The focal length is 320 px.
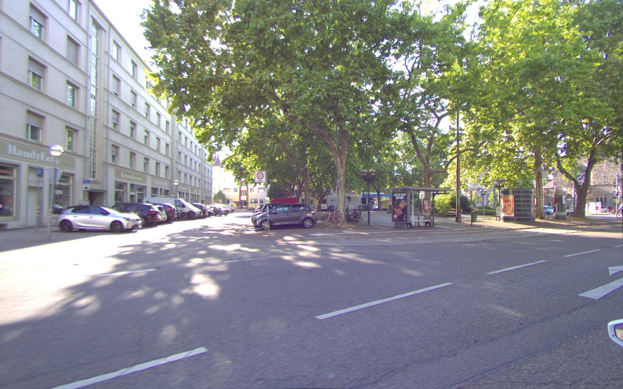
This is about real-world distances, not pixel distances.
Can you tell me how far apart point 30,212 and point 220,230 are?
39.3ft

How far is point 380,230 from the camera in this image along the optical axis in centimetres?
1574

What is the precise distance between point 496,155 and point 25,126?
4126 centimetres

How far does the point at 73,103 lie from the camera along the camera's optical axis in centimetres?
2323

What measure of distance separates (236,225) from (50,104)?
1390cm

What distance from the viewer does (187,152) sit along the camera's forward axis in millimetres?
56417

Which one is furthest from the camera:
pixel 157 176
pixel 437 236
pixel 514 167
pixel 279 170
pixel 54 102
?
pixel 279 170

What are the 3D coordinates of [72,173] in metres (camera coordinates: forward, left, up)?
(22.80, 17.20, 1.60)

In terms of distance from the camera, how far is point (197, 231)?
50.9 feet

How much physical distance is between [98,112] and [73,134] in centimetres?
407

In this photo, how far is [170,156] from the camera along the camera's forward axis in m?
46.1

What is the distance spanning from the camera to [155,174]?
131 feet

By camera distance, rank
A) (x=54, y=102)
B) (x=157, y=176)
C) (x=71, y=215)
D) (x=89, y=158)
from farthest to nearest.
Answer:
(x=157, y=176) > (x=89, y=158) > (x=54, y=102) > (x=71, y=215)

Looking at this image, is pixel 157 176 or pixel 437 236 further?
pixel 157 176

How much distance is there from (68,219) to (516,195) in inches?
1252

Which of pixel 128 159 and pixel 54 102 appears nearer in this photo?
pixel 54 102

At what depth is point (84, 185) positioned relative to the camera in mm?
23373

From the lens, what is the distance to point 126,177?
3145 centimetres

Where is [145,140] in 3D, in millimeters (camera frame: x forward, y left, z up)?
(37240, 19610, 6343)

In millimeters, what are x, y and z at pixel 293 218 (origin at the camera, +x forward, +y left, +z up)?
(19062, 1194, -1272)

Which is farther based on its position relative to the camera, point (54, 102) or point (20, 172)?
point (54, 102)

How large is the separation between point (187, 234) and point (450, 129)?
19953 millimetres

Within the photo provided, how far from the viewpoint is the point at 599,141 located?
3787cm
